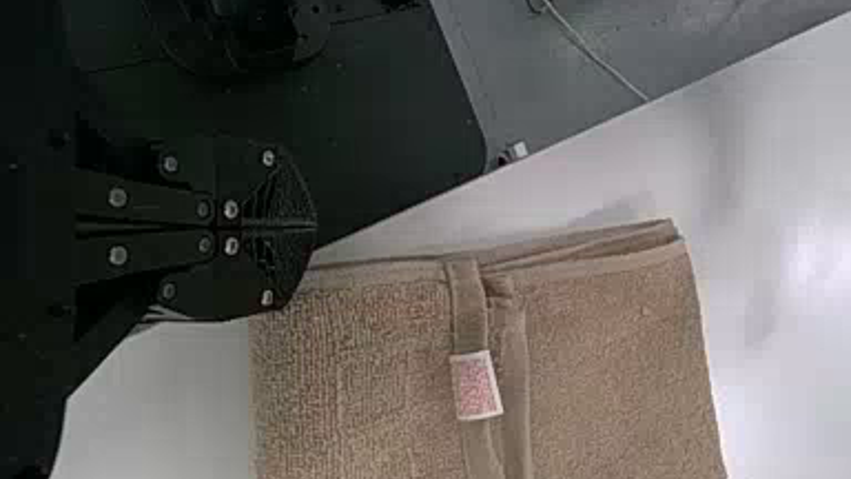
Taking depth into account, the tag at (470, 364) and the brown towel at (575, 302) are 8.5 centimetres apart.
From the camera's viewpoint, the farther of the brown towel at (575, 302) and the tag at (470, 364) is the brown towel.
The object referred to as the tag at (470, 364) is roughly 2.7 centimetres long.
Measured across, the tag at (470, 364) comes to 1.8 centimetres.
